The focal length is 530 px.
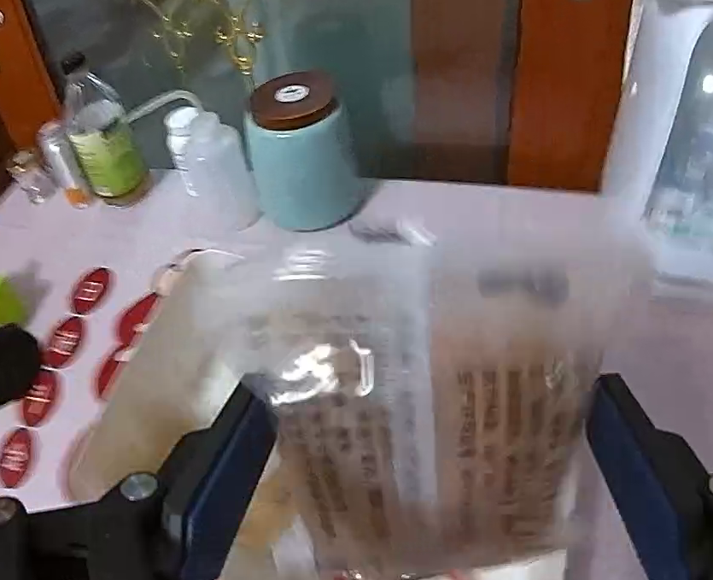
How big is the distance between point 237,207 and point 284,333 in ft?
1.500

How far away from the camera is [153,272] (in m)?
0.534

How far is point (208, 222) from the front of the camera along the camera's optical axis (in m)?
0.573

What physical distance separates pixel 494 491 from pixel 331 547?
0.040m

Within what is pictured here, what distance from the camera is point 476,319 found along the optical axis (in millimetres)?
104

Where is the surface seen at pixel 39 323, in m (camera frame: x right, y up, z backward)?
(-0.357, -0.045, -0.508)

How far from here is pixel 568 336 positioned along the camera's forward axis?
0.103 metres

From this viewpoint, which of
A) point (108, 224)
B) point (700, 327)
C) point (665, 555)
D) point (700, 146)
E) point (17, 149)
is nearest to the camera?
point (665, 555)

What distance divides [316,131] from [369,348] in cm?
38.4

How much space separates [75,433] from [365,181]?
40.7 centimetres

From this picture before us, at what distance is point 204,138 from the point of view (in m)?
0.480

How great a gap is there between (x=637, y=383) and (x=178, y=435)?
0.389 metres

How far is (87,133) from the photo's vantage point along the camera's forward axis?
523 millimetres

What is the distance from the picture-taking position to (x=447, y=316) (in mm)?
104

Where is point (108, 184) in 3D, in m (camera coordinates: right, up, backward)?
(-0.304, 0.119, -0.571)

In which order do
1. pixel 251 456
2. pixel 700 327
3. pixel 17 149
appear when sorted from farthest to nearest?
pixel 17 149, pixel 700 327, pixel 251 456

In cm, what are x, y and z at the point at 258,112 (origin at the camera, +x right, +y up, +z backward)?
(-9.5, 16.3, -46.2)

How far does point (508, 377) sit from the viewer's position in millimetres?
104

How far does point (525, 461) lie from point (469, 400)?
20 millimetres

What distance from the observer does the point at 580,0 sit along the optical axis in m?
0.392

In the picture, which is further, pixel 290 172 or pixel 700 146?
pixel 290 172

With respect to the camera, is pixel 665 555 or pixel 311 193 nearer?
pixel 665 555
